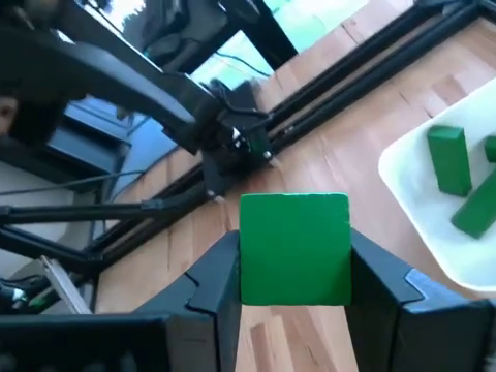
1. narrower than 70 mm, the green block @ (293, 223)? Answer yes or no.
Yes
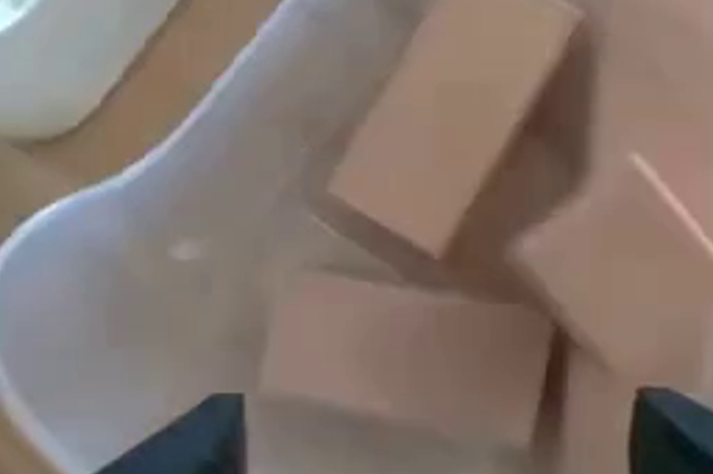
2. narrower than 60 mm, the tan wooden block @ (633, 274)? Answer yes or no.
Yes
